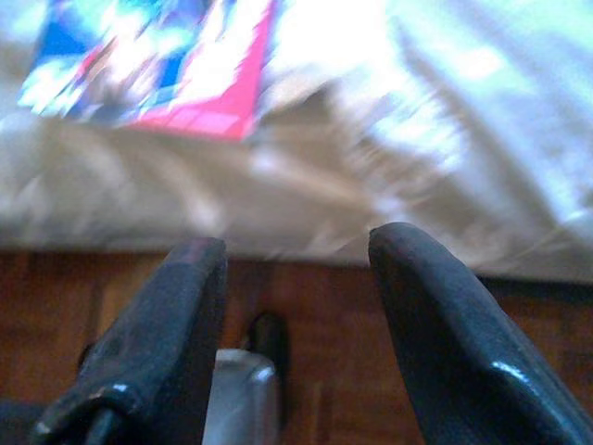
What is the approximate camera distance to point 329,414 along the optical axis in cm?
72.5

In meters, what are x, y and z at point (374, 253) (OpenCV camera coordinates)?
(0.020, 0.008, 0.093)

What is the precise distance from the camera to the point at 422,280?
0.233 feet

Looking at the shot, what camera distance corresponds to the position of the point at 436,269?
7.1cm

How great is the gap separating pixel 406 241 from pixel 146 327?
5.4cm

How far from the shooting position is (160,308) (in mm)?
63

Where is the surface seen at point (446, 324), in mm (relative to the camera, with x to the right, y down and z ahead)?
(25, 18, 63)

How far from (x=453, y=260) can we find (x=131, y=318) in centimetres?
6.0

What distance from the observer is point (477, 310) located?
6.2 cm

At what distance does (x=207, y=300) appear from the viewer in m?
0.07

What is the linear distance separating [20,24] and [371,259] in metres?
0.28

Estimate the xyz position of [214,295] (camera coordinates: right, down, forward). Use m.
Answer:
(-0.018, 0.016, 0.081)

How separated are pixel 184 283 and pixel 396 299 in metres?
0.05

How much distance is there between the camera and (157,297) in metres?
0.07

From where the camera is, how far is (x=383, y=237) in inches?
3.55

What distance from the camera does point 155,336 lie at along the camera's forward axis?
0.06 metres
